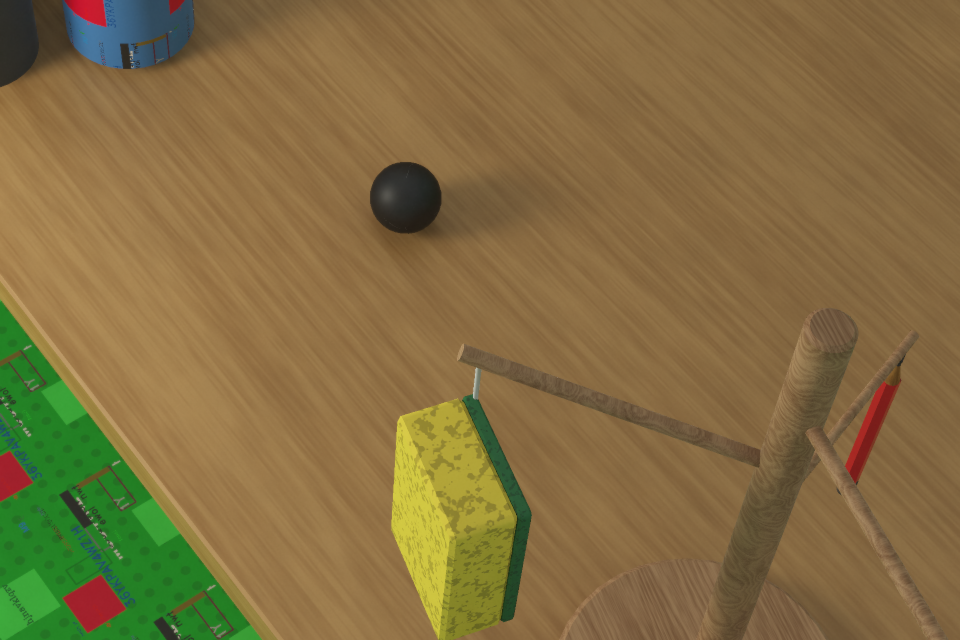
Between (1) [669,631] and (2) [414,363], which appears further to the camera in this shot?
(2) [414,363]

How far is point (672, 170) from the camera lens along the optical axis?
122.6 cm

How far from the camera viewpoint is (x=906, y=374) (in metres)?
1.148

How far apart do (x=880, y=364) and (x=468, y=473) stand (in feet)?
1.393

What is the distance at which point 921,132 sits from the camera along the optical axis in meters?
1.257

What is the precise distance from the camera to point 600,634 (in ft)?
3.359

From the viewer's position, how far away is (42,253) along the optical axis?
1159mm

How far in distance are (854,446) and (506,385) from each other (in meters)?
0.221

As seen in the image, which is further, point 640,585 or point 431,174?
point 431,174

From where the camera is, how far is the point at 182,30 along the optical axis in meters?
1.240

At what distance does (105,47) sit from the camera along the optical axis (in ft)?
4.016

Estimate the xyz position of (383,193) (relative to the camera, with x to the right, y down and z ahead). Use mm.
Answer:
(-57, -74, 1155)

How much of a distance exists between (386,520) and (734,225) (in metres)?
0.296

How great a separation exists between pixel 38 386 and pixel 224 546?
116.8 centimetres

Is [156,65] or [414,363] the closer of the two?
[414,363]

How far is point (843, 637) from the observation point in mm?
1047

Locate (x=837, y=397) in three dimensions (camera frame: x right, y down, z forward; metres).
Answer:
(0.206, 0.045, 1.135)

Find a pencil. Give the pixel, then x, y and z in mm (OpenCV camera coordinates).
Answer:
[872,424], at (192, 51, 966)
